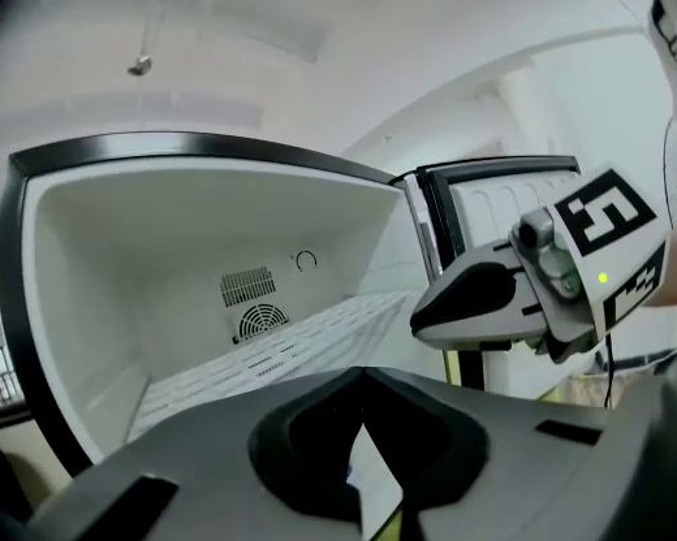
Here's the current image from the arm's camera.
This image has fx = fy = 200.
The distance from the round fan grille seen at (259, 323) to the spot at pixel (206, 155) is 257 mm.
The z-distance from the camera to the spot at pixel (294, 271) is 372 mm.
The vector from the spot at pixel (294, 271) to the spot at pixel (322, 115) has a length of 2157 mm.
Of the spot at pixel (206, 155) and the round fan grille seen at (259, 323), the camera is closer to the spot at pixel (206, 155).
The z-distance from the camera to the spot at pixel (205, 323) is 257 mm.
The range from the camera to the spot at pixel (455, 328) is 129 mm.
